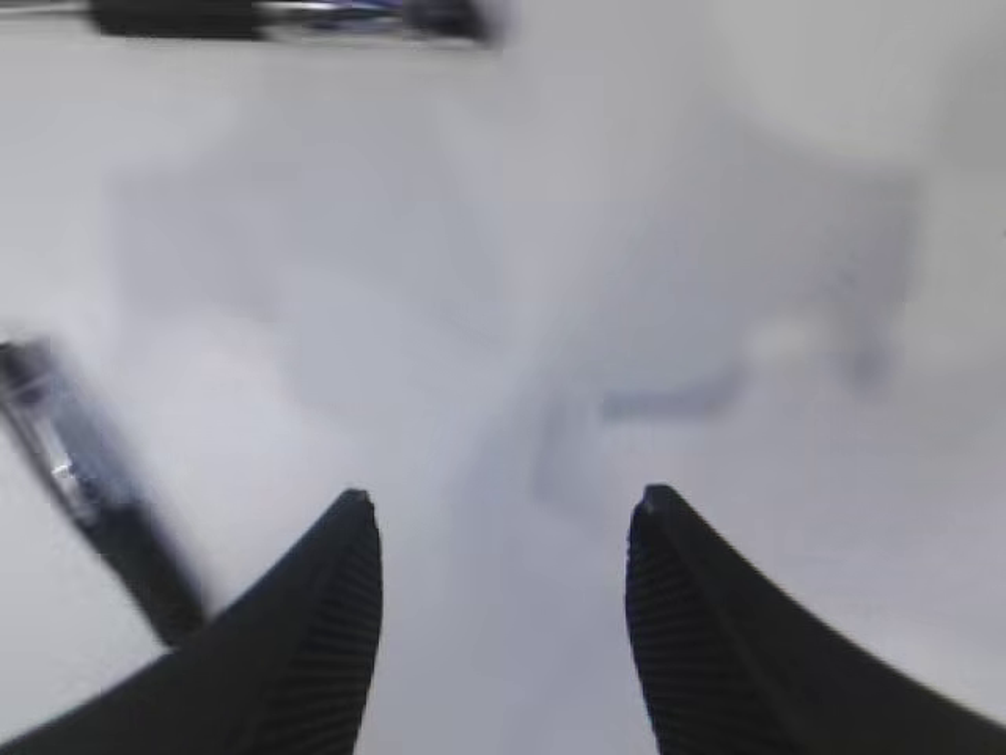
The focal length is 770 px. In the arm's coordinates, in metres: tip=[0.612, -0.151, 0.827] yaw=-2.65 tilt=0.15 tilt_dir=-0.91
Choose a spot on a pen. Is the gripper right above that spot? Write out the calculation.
Pen: pixel (65, 441)
Going straight down, the gripper lands at: (499, 432)
Gap right in the image ~ -0.085 m
Gap up in the image ~ -0.002 m
Image right, in the arm's axes = (cos(yaw), sin(yaw)) = (cos(-2.65), sin(-2.65)) = (-0.882, -0.472)
Image up, in the arm's axes = (-sin(yaw), cos(yaw)) = (0.472, -0.882)
Move = gap right * image right + gap up * image up = -0.085 * (-0.882, -0.472) + (-0.002) * (0.472, -0.882) = (0.074, 0.042) m
Target = tip + move = (0.612, -0.151) + (0.074, 0.042) = (0.686, -0.109) m
Length of the move = sqrt(0.074**2 + 0.042**2) = 0.085 m
Lined up (within 0.02 m)? 0.085 >= 0.02, so no
